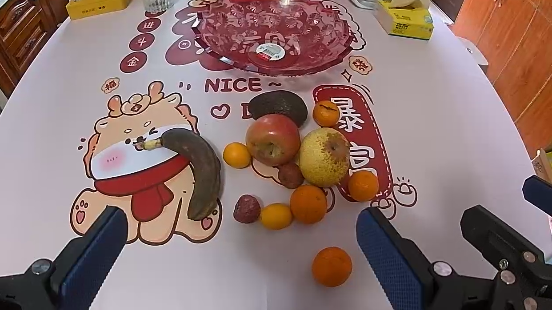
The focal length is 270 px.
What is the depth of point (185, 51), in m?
0.499
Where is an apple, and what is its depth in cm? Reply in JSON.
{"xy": [273, 139], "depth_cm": 31.1}
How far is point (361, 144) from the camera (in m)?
0.371
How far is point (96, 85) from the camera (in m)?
0.451
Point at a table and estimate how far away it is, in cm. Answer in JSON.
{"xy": [18, 168], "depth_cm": 34.5}
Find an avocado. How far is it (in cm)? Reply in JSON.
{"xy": [280, 106], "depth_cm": 35.2}
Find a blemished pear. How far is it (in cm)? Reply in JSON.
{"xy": [324, 157], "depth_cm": 29.1}
